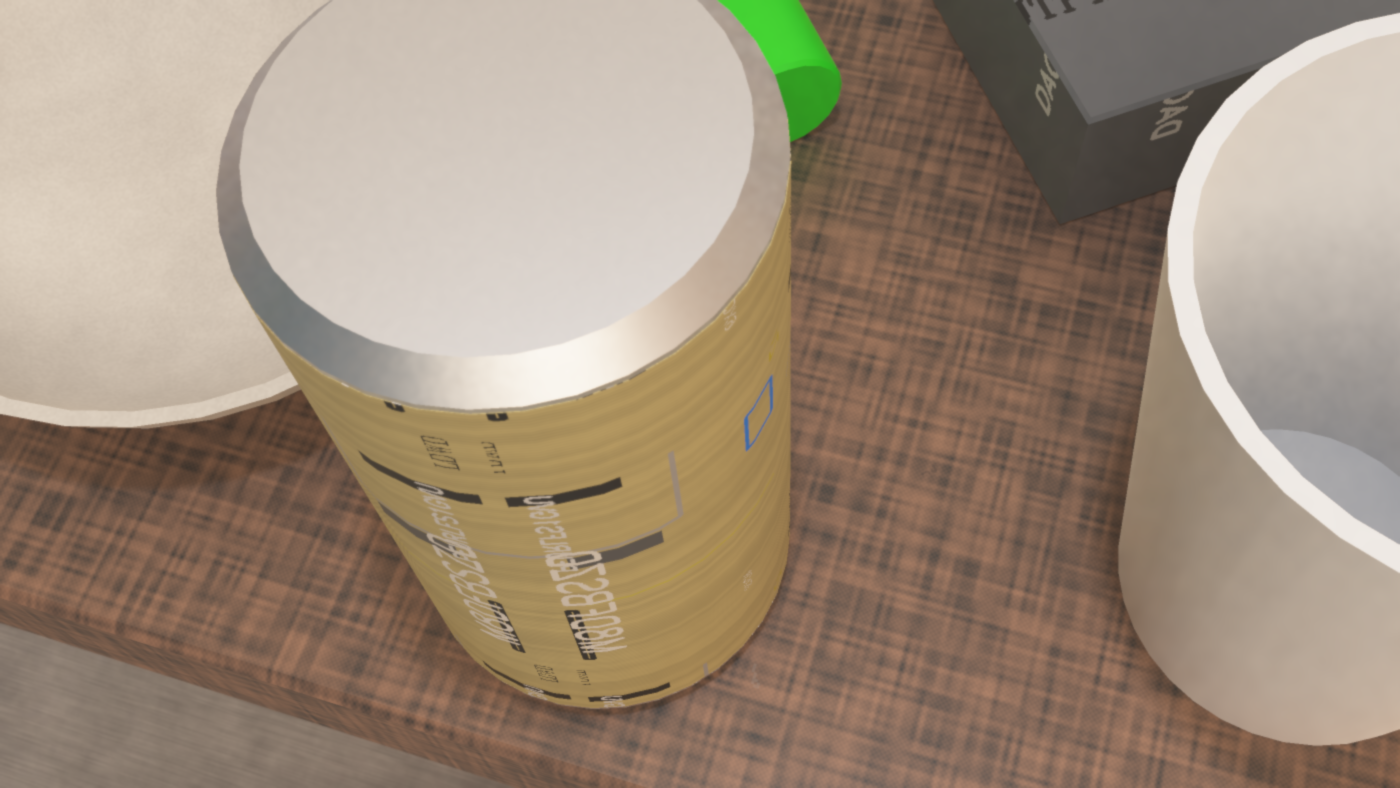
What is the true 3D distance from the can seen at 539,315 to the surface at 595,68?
about 3.3 centimetres
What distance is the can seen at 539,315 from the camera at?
about 15.8 centimetres
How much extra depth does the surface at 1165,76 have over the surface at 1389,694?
about 7.1 centimetres
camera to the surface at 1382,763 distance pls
about 25.2 centimetres
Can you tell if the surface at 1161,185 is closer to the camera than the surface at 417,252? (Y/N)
N
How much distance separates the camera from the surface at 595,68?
about 17.3 centimetres
